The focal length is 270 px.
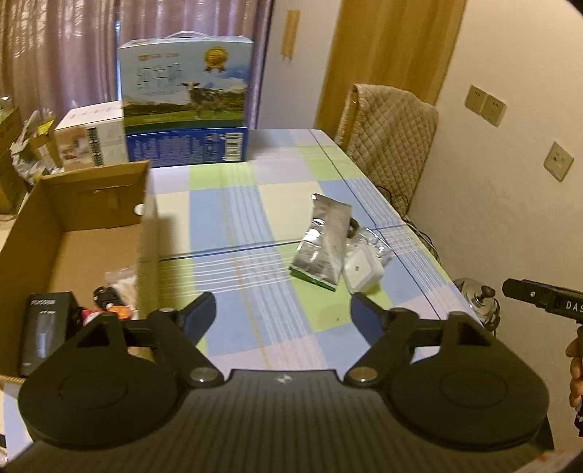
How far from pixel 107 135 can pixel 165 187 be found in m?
0.194

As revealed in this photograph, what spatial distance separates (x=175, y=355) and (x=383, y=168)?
1.023 meters

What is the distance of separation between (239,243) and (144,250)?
0.206m

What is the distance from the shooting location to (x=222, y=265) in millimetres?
426

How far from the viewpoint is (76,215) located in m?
0.384

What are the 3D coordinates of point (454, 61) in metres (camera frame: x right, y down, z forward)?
(0.649, -0.656, 0.744)

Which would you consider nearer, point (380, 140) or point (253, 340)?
point (253, 340)

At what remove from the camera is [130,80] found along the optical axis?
0.421 m

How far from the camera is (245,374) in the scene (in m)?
0.060

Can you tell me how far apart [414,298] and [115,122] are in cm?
69.8

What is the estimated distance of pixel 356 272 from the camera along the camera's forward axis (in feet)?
1.365

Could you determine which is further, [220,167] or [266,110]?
[266,110]

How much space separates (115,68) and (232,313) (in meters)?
1.519

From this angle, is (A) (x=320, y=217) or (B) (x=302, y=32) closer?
(A) (x=320, y=217)

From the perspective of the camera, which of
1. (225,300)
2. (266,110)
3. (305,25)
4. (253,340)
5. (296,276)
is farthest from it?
(266,110)

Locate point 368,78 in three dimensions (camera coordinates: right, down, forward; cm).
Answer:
(27.4, -50.5, 77.0)

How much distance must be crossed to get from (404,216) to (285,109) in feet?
2.308

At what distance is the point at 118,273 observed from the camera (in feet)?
1.198

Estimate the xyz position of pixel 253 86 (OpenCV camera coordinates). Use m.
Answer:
(-0.190, -0.856, 1.440)

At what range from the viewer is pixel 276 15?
107.6 centimetres

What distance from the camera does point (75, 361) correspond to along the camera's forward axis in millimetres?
53

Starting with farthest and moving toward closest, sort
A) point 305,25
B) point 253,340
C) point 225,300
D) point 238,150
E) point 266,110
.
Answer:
point 266,110 → point 305,25 → point 238,150 → point 225,300 → point 253,340

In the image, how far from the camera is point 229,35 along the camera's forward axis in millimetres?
1188
